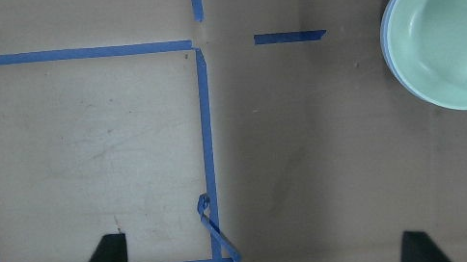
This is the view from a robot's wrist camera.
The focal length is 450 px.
**Question:** how much distance between gripper fingers and the green bowl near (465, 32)
In inches, please. Leave out the unit.
**Answer:** 15

